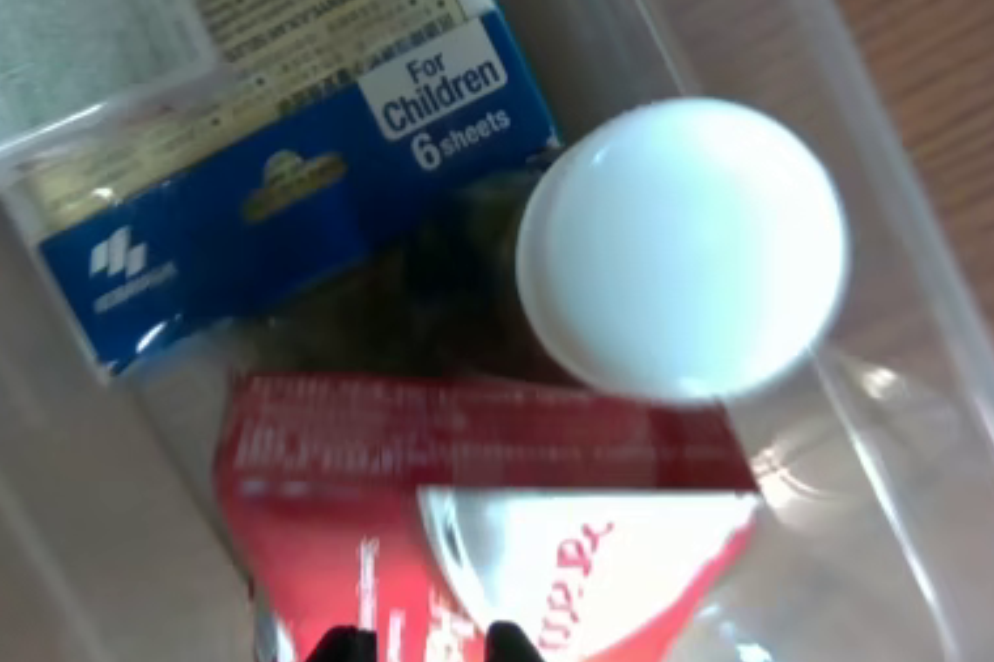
How broad is the white cap? Answer in cm. Format: JSON -> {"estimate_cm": 3.2}
